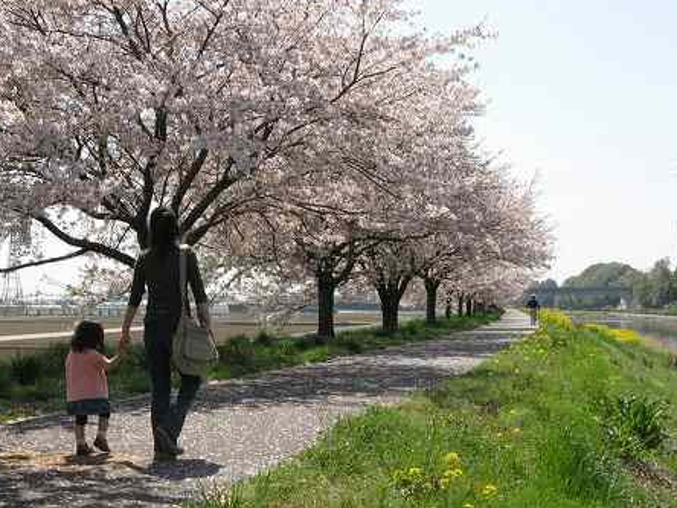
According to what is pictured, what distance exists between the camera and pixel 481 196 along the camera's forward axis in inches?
934

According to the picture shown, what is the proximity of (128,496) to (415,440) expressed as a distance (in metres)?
3.10

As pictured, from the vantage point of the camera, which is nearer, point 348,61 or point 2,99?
point 2,99

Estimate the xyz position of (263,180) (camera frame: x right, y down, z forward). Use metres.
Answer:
(-1.58, -1.53, 17.18)

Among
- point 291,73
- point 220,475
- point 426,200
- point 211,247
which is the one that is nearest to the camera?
point 220,475

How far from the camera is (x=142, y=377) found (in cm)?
1317

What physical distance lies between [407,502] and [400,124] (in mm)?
12573

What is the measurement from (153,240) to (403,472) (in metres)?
2.64

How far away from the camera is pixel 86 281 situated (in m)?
20.3

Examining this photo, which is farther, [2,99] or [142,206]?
[142,206]

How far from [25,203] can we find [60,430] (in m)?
5.98

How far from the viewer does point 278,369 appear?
16.9m

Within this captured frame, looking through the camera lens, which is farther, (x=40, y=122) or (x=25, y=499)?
(x=40, y=122)

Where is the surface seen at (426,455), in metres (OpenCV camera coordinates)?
(0.72, 1.66, 6.79)

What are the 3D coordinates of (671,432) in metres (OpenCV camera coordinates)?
(5.28, 2.84, 13.37)

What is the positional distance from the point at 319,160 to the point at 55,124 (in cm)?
555

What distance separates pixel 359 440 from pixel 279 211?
1236 cm

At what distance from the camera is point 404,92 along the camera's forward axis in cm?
1706

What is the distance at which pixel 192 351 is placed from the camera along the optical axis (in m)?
6.32

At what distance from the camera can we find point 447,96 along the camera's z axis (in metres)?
21.6

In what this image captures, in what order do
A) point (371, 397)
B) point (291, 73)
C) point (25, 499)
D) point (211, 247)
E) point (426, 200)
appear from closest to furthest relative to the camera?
point (25, 499) < point (371, 397) < point (291, 73) < point (426, 200) < point (211, 247)

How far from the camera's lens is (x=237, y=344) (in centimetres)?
1986

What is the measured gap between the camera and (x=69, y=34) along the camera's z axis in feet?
46.2
